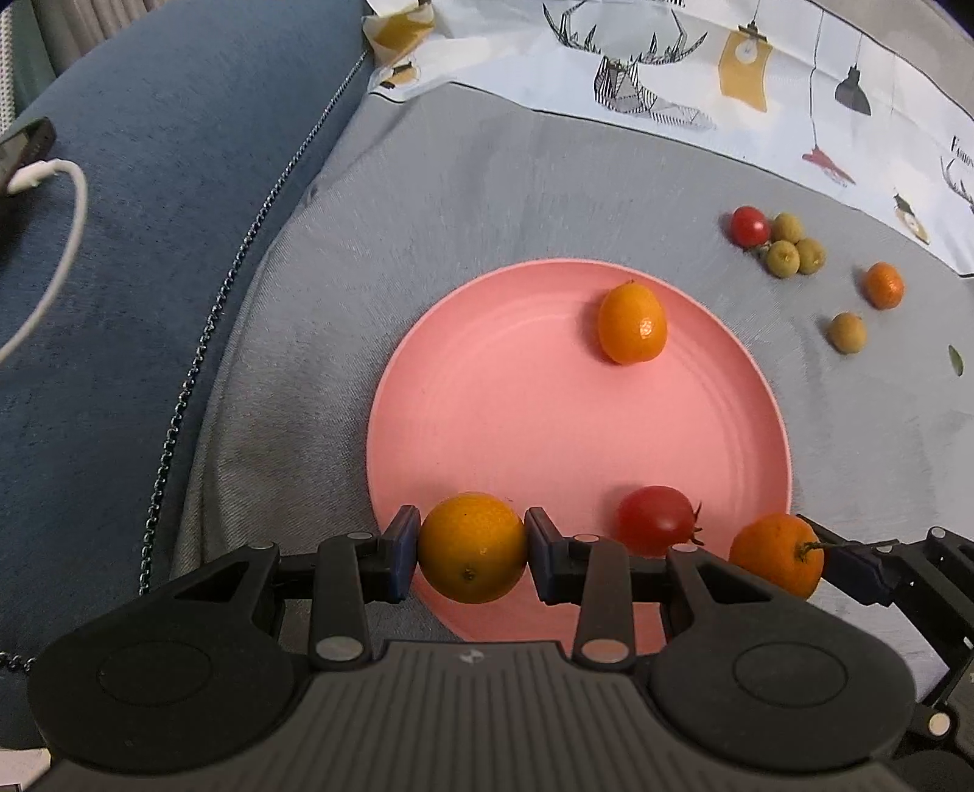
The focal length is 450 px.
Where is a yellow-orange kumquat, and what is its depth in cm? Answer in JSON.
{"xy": [472, 547], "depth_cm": 11.9}
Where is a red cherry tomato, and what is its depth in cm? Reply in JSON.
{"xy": [655, 519], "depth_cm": 16.9}
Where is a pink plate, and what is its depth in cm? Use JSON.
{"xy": [518, 427], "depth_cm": 20.7}
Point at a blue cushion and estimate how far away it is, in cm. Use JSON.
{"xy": [140, 244], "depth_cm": 13.6}
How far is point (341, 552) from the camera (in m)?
0.092
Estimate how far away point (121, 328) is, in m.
0.133
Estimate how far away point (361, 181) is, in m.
0.257
